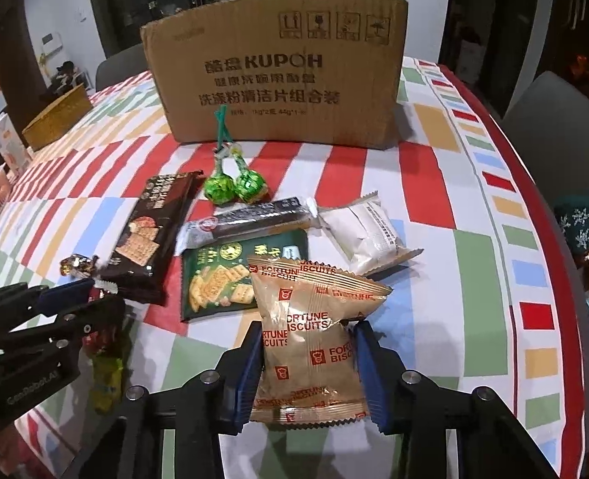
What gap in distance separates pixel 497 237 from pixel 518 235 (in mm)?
28

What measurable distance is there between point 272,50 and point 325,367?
8.60 inches

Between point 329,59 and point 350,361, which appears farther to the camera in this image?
point 329,59

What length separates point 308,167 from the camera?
224mm

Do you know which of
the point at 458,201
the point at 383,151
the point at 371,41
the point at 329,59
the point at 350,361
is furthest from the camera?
the point at 383,151

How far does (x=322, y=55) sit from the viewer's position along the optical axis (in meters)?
0.166

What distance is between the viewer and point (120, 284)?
0.158 meters

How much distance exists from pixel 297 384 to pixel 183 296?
0.097 metres

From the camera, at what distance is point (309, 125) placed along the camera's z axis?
0.743 ft

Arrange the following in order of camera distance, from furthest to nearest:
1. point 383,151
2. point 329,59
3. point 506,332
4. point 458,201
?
point 383,151
point 458,201
point 329,59
point 506,332

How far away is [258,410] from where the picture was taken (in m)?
0.105

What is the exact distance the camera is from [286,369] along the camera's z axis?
0.098m

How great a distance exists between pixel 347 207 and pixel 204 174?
0.143m

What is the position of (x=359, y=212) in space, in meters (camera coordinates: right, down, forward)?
(0.040, -0.017, 0.157)

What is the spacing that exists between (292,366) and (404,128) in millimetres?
273

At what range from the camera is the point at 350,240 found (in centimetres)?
15.0

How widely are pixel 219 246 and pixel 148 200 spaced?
3.54 inches

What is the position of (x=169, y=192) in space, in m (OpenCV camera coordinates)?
(-0.105, -0.040, 0.200)

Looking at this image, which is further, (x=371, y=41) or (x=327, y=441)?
(x=371, y=41)

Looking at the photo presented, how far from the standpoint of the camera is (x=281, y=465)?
0.097 meters

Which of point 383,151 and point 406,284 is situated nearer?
point 406,284

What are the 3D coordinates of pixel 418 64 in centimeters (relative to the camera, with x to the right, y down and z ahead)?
(27.1, -40.6, 44.6)

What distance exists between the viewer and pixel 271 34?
15.7cm
